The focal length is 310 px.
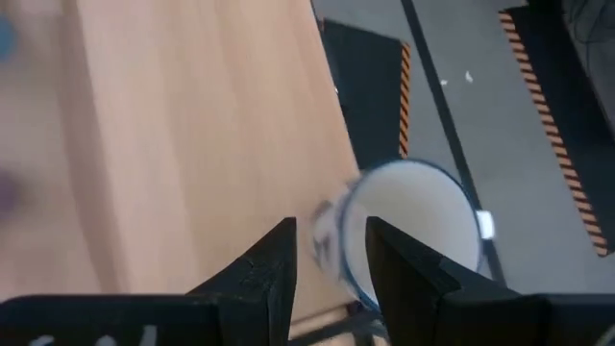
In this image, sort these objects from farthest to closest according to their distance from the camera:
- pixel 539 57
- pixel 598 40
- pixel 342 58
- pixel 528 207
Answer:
1. pixel 598 40
2. pixel 539 57
3. pixel 528 207
4. pixel 342 58

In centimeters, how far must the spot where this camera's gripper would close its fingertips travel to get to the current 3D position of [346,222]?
5.1

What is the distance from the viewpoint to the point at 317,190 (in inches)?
10.56

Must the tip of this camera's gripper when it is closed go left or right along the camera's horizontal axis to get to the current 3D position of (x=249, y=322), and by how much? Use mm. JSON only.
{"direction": "left", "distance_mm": 19}

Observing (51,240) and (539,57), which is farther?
(539,57)

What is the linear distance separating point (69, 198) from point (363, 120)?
123.8 cm

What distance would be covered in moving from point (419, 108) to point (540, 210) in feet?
2.819

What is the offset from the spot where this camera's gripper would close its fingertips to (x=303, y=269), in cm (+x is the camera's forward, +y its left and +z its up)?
(14.3, 1.3, -5.8)

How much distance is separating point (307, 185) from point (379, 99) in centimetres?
131.1

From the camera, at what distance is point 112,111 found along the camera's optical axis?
23.6cm

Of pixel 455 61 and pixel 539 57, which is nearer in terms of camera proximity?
pixel 455 61

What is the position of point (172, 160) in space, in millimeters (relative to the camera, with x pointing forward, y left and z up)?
(241, 103, 12)

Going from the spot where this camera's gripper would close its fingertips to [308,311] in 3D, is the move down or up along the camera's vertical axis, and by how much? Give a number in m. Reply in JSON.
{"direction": "down", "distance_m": 0.091}

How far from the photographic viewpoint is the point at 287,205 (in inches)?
10.18

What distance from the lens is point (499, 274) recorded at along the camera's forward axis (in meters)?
1.485

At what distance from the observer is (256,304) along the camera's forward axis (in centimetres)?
5.3

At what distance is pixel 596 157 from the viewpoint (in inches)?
71.61

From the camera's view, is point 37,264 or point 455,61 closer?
point 37,264

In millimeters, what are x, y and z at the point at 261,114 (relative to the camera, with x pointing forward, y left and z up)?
(268, 38, 52)

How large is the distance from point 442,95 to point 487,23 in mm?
608

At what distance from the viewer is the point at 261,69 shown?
276 millimetres

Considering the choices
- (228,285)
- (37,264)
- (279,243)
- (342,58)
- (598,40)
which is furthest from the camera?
(598,40)

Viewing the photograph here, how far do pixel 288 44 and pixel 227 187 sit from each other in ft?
0.473

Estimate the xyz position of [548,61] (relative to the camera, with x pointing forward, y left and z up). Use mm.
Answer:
(1848, -1450, 682)

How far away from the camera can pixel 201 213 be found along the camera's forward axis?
0.239 meters

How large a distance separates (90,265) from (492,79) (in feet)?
6.457

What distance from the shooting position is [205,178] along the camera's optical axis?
245mm
